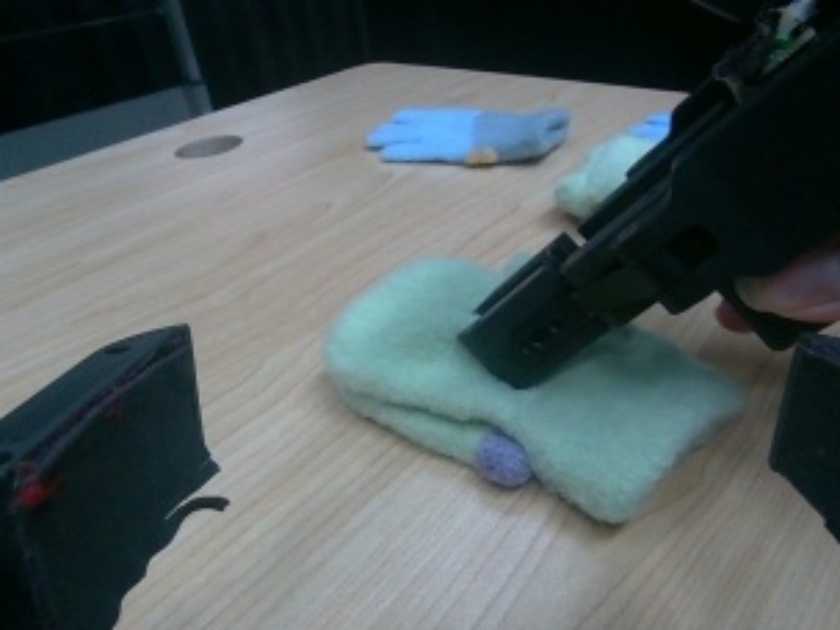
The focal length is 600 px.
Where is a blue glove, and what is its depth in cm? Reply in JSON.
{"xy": [468, 136], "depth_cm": 37.4}
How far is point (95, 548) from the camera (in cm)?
6.9
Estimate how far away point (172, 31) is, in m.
1.549
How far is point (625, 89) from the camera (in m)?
0.461
